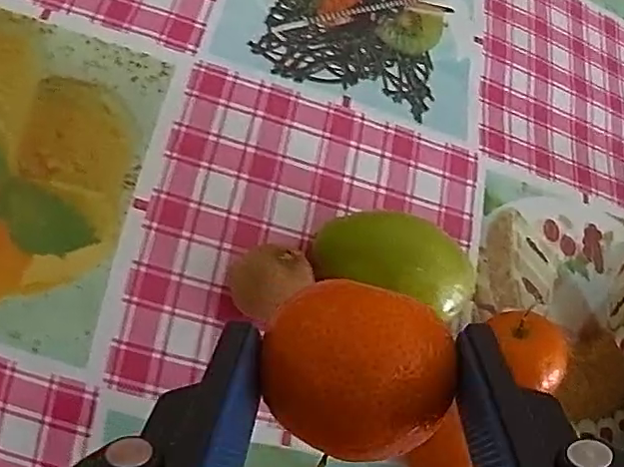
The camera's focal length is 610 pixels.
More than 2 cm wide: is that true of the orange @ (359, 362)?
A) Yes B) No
A
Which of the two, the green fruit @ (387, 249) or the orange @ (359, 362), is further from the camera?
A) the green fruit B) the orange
A
